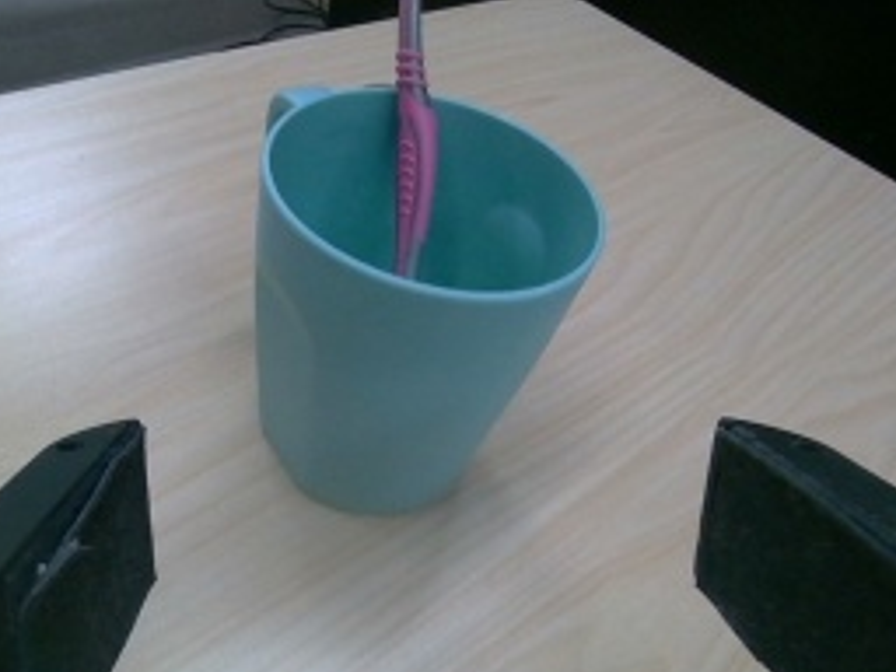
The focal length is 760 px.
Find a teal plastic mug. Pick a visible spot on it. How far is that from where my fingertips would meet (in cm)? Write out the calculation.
Where the fingertips would meet: at (415, 467), depth ~ 11.4 cm
Teal plastic mug: at (418, 313), depth ~ 16.5 cm
Ahead = object depth - fingertip depth = 16.5 - 11.4 = 5.1 cm
Right of the fingertips ~ 0.5 cm
Down from the fingertips ~ -3.0 cm
Straight-line distance = sqrt(ahead**2 + right**2 + down**2) = sqrt(5.1**2 + 0.5**2 + (-3.0)**2) = 5.9 cm
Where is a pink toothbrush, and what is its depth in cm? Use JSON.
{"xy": [414, 155], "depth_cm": 21.2}
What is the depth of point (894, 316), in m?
0.368
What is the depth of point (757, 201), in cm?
41.4
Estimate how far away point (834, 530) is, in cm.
7.3
